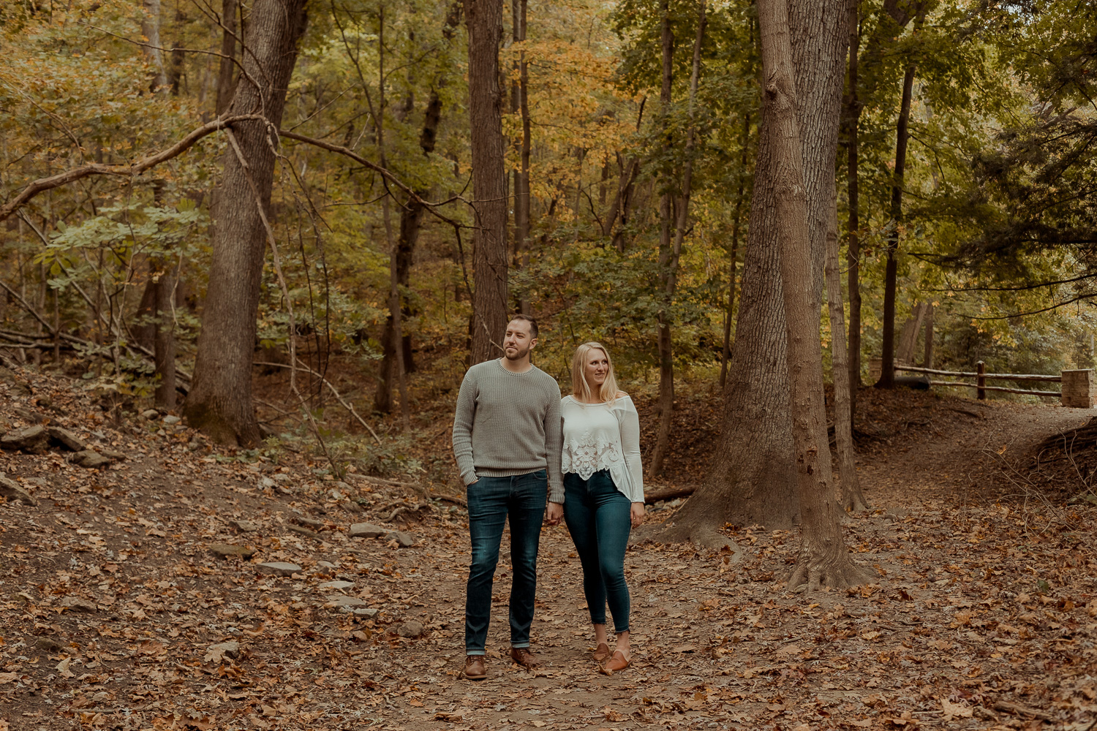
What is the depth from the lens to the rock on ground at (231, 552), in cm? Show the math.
Edges: (209, 548), (254, 552)
Actual span across the view ≈ 38.4 cm
Span in the image = sqrt((254 - 209)^2 + (552 - 548)^2) = 45 px
Focal length ≈ 770 px
Distance from the camera = focal length * actual span / span in the image = 770 * 38.4 / 45 = 657.1 cm
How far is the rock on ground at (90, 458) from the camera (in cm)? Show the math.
Edges: (70, 460), (110, 460)
Actual span across the view ≈ 37.9 cm
Span in the image = 110 - 70 = 40 px
Distance from the camera = focal length * actual span / span in the image = 770 * 37.9 / 40 = 729.6 cm
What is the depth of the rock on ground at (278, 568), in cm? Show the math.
Edges: (256, 568), (301, 569)
Actual span across the view ≈ 37.7 cm
Span in the image = sqrt((301 - 256)^2 + (569 - 568)^2) = 45 px
Distance from the camera = focal length * actual span / span in the image = 770 * 37.7 / 45 = 645.1 cm
